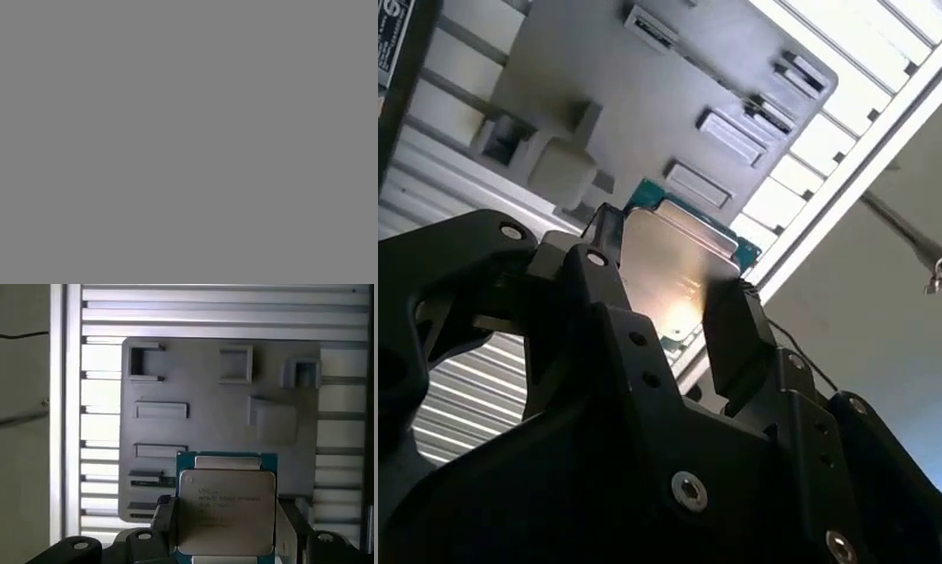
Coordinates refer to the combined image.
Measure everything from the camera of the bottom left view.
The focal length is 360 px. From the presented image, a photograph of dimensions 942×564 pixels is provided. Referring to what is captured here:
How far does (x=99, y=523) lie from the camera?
1.418 feet

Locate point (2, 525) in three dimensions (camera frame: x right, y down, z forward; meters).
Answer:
(-0.657, 0.362, 1.330)

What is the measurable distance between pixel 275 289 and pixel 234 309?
5.1 centimetres

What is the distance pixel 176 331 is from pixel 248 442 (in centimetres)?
14.7

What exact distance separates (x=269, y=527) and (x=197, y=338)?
0.277 metres

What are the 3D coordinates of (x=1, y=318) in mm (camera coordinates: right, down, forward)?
(-636, -363, 1235)

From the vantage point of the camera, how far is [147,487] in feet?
1.304

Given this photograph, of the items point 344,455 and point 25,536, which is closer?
point 344,455

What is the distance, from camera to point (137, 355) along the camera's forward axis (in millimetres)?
385

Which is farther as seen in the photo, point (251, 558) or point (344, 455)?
point (344, 455)

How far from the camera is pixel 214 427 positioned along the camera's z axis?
40.3 cm

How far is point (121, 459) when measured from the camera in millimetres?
414

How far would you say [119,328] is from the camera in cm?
40.5

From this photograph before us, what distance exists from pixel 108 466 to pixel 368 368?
306 mm

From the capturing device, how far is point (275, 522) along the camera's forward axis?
162 millimetres

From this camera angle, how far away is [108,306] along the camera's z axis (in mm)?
403

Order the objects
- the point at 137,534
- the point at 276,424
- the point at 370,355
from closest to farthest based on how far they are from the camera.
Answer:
the point at 137,534
the point at 276,424
the point at 370,355
